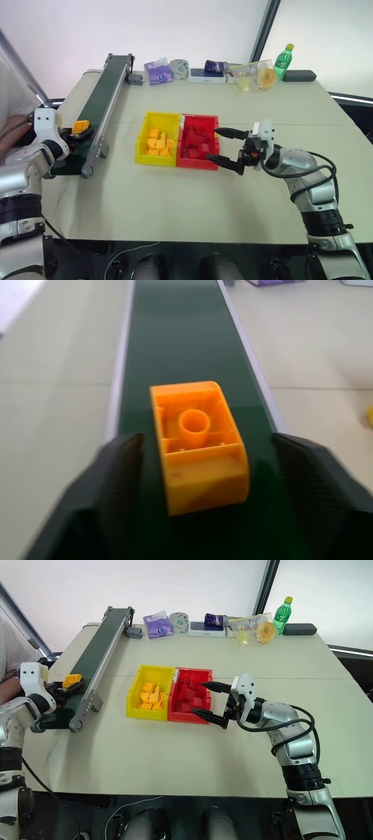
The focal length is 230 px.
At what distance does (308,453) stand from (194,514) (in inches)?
1.89

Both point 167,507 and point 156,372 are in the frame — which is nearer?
point 167,507

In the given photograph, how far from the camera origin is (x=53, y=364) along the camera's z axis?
24.4 centimetres

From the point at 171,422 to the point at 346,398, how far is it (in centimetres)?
22.6

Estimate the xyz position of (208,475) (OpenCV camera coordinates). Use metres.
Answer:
(0.009, 0.021, 0.088)

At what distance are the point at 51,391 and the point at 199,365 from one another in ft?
0.520

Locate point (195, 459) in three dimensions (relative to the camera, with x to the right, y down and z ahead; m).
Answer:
(0.004, 0.015, 0.092)

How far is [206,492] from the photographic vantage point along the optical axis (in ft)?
0.290

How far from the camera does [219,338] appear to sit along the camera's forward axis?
161mm

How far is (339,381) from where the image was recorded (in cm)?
26.2

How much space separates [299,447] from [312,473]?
0.043 ft

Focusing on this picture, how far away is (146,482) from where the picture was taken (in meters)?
0.095

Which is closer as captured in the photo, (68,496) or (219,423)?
(68,496)

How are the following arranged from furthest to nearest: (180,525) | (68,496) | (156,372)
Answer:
(156,372) > (180,525) > (68,496)

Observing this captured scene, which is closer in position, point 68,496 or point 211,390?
point 68,496

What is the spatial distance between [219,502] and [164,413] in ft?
0.154

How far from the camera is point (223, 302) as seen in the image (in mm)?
198

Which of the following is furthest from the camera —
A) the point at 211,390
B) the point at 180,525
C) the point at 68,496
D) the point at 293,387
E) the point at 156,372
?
the point at 293,387

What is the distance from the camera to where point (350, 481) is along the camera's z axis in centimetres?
6.3

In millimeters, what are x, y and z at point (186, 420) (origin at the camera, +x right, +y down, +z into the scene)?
(0, 0, 104)

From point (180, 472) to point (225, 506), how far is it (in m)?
0.024

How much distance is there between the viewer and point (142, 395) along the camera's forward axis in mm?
122

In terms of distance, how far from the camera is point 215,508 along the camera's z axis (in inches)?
3.61
